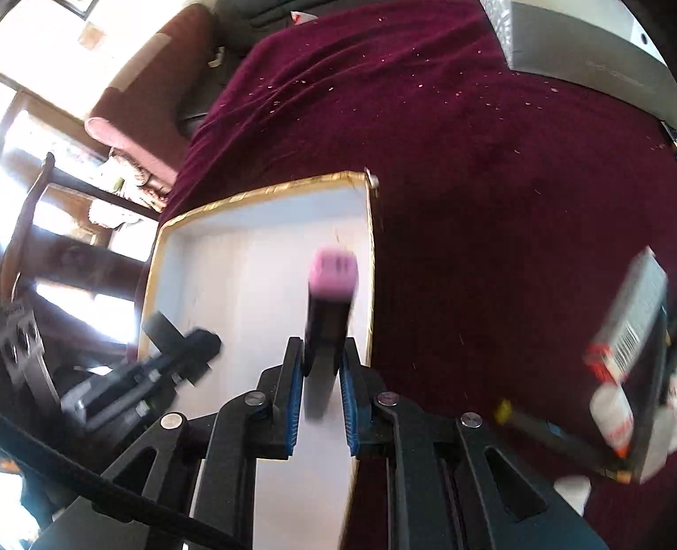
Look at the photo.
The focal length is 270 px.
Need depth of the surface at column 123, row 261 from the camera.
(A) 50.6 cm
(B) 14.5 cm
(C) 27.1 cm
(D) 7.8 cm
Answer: A
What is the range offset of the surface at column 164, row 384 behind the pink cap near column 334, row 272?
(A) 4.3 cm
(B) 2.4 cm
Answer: A
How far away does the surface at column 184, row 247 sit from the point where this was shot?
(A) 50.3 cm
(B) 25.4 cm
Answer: B
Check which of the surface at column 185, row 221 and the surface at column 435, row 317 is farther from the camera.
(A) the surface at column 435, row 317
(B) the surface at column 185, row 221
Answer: B
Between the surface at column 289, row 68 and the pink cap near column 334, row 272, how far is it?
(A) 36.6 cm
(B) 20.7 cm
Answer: A
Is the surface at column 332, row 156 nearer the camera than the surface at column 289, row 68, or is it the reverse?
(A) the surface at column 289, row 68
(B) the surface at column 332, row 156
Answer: B
